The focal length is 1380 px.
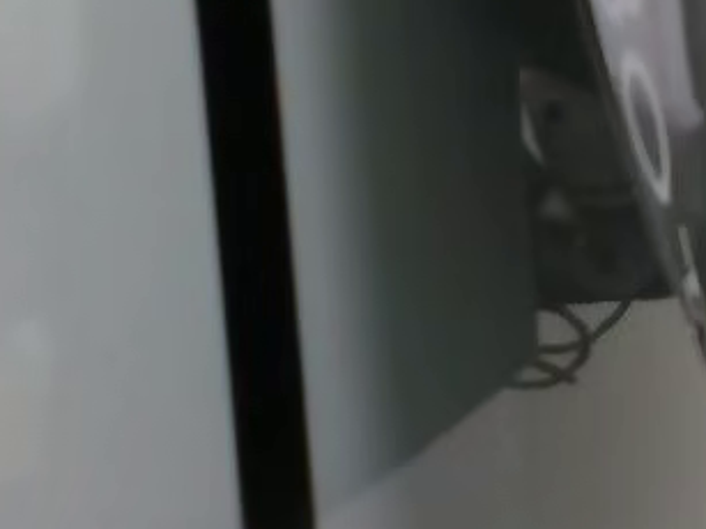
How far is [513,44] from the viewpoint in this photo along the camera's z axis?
0.240 m

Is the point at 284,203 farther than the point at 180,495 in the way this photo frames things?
Yes

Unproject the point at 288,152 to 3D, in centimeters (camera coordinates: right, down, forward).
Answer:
(-0.8, -1.3, 16.7)

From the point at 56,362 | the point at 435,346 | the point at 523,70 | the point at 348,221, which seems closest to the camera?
the point at 56,362

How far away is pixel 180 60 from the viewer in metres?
0.148

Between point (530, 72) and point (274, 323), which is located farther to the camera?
point (530, 72)

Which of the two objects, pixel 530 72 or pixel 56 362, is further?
pixel 530 72

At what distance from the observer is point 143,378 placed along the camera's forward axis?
140 millimetres

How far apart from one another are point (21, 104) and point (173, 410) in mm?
36

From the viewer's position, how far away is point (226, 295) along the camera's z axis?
153 millimetres

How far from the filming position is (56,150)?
5.13 inches

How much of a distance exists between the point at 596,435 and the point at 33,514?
17.1 cm

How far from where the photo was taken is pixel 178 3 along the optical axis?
0.148 m

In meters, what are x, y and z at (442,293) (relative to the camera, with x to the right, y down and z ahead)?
(0.014, 0.004, 0.208)

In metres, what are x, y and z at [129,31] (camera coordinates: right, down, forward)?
(-0.022, -0.023, 0.141)

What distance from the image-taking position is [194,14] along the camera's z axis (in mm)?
151

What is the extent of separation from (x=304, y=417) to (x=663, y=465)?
178 mm

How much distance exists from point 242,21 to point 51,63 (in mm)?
34

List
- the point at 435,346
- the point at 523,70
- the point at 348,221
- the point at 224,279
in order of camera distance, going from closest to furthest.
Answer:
the point at 224,279
the point at 348,221
the point at 435,346
the point at 523,70

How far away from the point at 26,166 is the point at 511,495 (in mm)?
129

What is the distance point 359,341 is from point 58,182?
0.202 ft

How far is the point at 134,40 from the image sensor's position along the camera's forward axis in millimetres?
141

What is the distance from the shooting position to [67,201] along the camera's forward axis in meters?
0.131
